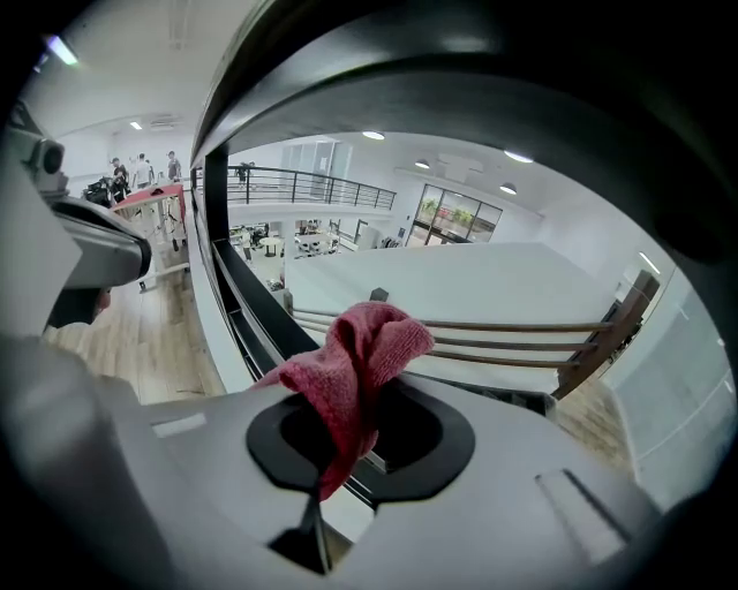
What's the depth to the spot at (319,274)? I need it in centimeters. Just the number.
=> 242
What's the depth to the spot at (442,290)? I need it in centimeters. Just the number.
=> 140
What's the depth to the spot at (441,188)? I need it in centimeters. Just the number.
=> 594
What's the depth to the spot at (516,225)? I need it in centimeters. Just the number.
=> 457
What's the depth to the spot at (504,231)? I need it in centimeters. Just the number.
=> 488
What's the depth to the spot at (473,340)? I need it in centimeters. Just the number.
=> 130
